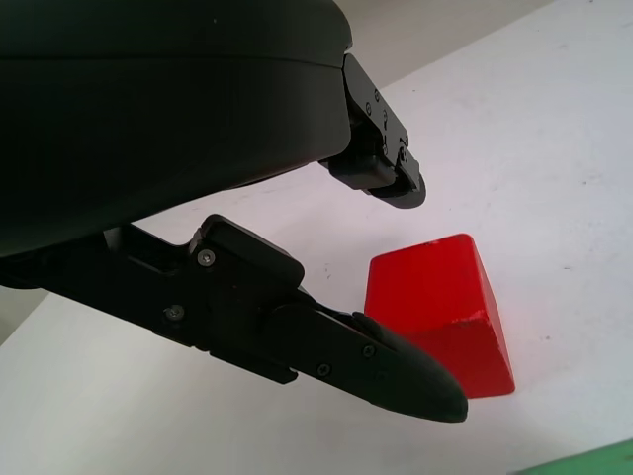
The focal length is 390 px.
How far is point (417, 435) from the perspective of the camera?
16.1cm

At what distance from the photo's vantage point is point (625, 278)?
0.169 metres

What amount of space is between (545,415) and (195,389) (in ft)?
0.637

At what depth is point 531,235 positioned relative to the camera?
8.39 inches

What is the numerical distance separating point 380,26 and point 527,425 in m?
0.449

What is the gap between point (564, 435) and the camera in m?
0.136

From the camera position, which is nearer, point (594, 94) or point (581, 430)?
point (581, 430)

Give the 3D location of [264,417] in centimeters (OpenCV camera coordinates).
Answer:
(-2.7, 9.8, 20.6)

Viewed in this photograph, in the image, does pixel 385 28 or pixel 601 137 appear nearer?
pixel 601 137

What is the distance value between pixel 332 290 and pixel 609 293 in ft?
0.477

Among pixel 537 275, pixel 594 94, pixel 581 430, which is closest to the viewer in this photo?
pixel 581 430

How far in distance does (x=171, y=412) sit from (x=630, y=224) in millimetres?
275

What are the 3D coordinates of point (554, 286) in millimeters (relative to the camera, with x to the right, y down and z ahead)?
(113, 25, 182)

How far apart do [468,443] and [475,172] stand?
189 mm

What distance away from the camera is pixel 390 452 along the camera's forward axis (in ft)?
0.527

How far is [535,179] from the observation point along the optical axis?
9.70 inches

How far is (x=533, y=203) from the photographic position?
0.758 feet

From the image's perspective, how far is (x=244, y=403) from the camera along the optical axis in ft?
0.719

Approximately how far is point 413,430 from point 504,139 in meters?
0.228

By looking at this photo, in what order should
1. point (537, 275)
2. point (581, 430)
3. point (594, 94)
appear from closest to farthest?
1. point (581, 430)
2. point (537, 275)
3. point (594, 94)

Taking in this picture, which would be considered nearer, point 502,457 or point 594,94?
point 502,457

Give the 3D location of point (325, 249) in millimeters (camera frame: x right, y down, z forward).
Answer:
(8, 12, 291)

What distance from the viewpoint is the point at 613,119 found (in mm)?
255
